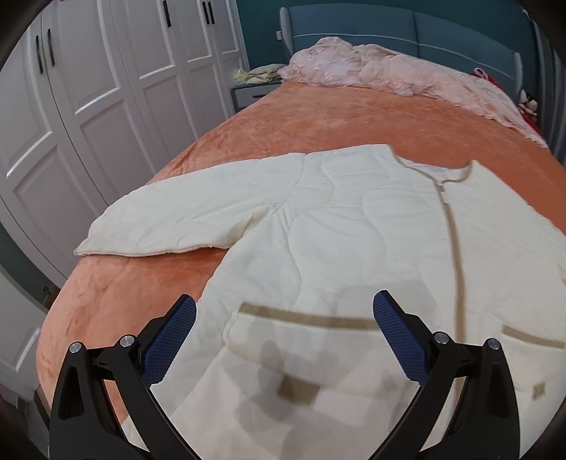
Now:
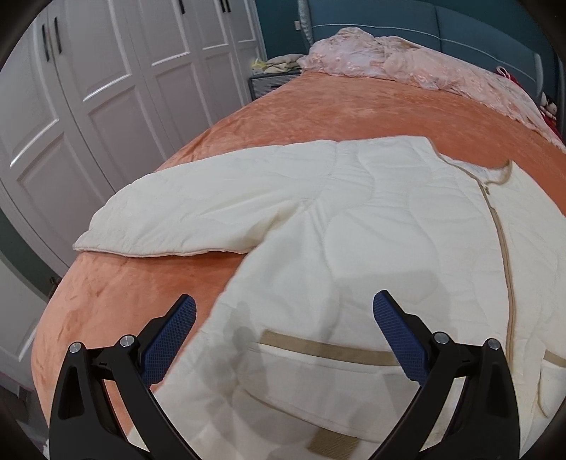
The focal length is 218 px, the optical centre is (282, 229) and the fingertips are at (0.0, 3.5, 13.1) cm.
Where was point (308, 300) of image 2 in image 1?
[276, 279]
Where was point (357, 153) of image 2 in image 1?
[321, 163]
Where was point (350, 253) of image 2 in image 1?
[308, 243]
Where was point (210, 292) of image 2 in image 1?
[201, 279]
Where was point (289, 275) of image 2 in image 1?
[261, 262]
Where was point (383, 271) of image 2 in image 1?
[335, 256]
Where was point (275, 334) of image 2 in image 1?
[251, 305]
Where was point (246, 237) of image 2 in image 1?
[228, 235]
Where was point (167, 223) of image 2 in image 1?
[164, 227]
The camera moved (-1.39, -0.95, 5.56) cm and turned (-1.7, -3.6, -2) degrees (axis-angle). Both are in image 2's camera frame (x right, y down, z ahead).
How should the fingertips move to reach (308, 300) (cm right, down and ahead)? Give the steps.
Match in image 1: (276, 279)
Lens distortion: small
Corrected for the turn = (276, 279) rotated by (1.7, 3.6, 2) degrees = (288, 272)
Shift in y = 272 - 300 = -28 px
Pixels from centre = 272 - 229 = 43 px
Depth = (focal length · move down - pixels from centre · move ahead) / shift = (218 · (-0.95) - 43 · 5.56) / (-28) = (-207.1 - 239.08) / (-28) = -446.18 / (-28) = 15.9 cm
Right of the camera ≈ 1.9 cm
Down from the camera ≈ 5.4 cm
Offset = (right, down, depth) - fingertips = (1.9, 5.4, 15.9) - (0.0, 3.5, 13.1) = (1.9, 1.9, 2.8) cm
If I closed now, would that point be between the fingertips? no
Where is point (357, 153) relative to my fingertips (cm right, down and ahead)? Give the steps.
Match in image 1: (321, 163)
Lens distortion: too large to triangulate
Depth ≈ 26.9 cm
Right of the camera ≈ 10.1 cm
Down from the camera ≈ -10.3 cm
Offset = (right, down, depth) - fingertips = (10.1, -10.3, 26.9) - (0.0, 3.5, 13.1) = (10.1, -13.8, 13.8) cm
If I closed now, would that point be between the fingertips? no
